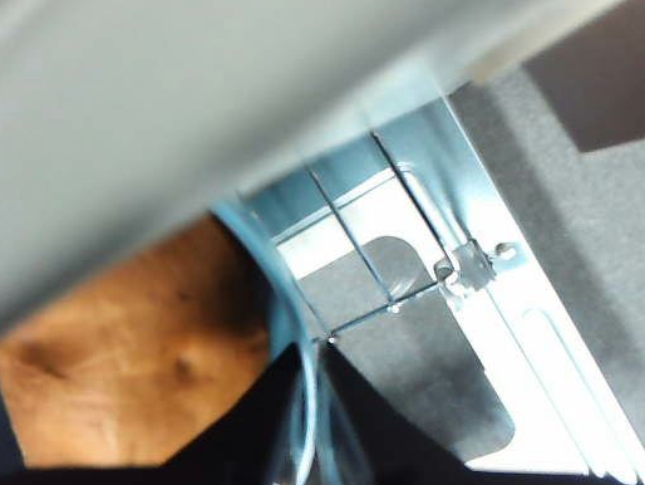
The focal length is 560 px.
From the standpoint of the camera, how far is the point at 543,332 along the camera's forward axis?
0.626 feet

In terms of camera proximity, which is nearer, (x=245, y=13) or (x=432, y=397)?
(x=245, y=13)

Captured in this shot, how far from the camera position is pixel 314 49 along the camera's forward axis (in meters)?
0.097

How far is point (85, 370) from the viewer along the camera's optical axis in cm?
11.9

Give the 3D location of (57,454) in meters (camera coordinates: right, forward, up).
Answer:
(-0.057, 0.121, -0.046)

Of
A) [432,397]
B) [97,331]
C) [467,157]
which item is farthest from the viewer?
[432,397]

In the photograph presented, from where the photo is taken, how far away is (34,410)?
0.394ft

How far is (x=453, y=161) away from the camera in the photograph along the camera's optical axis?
18.5 centimetres

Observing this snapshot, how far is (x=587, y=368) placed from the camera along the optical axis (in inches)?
7.55

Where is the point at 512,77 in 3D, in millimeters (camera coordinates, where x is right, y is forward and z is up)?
(70, 211, 61)

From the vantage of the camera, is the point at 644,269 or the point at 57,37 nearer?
the point at 57,37

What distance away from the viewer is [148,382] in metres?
0.120

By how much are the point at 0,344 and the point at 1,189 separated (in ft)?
0.109

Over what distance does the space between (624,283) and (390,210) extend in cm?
9.8

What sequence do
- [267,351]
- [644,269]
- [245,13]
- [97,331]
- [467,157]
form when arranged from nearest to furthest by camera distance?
1. [245,13]
2. [97,331]
3. [267,351]
4. [467,157]
5. [644,269]

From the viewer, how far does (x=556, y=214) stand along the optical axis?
0.220 meters

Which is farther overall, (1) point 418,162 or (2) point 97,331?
(1) point 418,162

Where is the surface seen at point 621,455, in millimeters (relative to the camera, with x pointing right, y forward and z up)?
(101, 194, -72)

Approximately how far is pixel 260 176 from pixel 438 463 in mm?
146

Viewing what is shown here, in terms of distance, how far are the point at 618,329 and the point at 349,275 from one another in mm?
109

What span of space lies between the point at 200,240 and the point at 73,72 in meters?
0.044

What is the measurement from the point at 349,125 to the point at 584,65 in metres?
0.130

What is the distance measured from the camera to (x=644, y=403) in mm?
230
